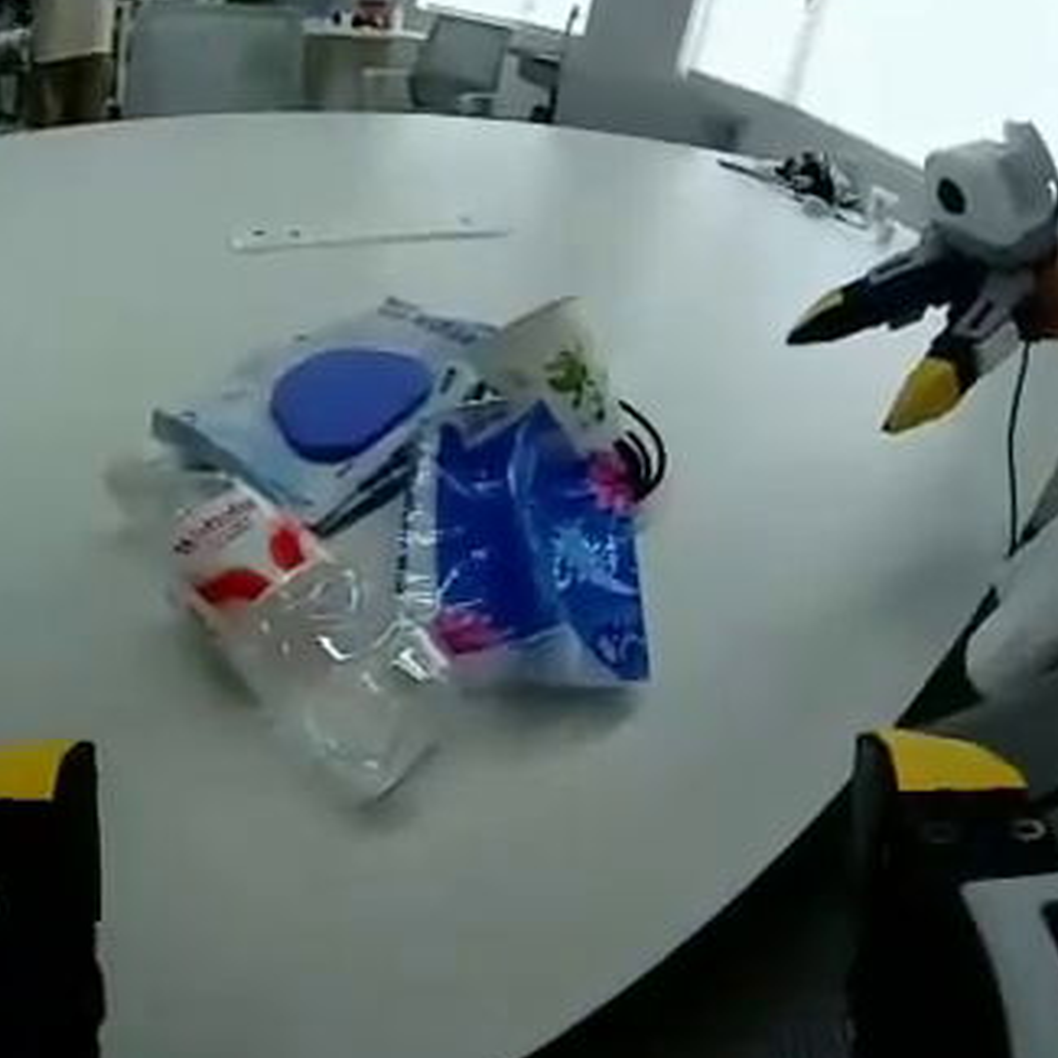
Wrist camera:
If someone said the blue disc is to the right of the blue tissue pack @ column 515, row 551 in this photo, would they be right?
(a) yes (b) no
(b)
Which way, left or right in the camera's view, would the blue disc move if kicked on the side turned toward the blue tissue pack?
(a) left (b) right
(a)
